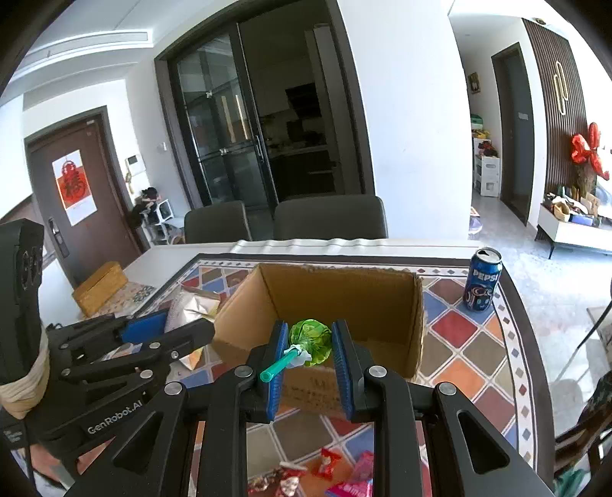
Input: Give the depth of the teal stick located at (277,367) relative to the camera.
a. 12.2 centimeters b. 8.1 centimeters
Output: b.
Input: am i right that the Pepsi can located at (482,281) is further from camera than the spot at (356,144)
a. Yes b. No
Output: b.
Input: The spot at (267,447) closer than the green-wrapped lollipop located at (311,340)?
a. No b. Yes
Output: a.
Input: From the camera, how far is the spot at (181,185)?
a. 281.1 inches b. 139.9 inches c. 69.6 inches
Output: c.
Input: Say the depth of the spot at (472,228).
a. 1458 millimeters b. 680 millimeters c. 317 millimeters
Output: a.
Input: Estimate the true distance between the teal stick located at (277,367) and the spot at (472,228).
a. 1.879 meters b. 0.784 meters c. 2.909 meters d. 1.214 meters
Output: a.
